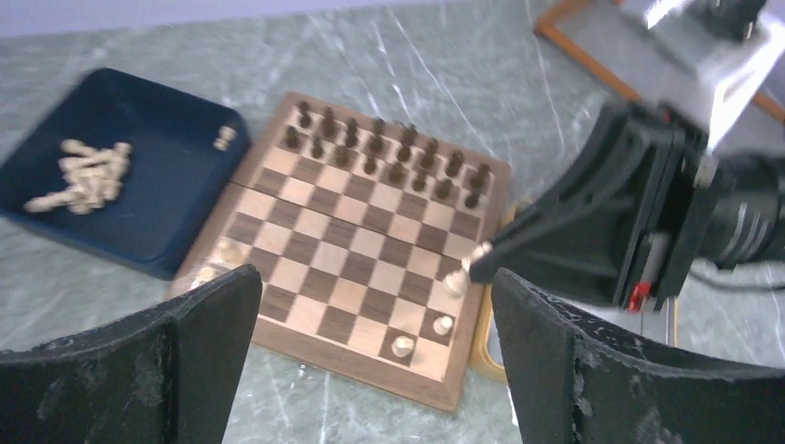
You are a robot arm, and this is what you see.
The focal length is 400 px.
Are the gripper fingertips closer than 20 centimeters to the board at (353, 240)?
Options: Yes | No
=> No
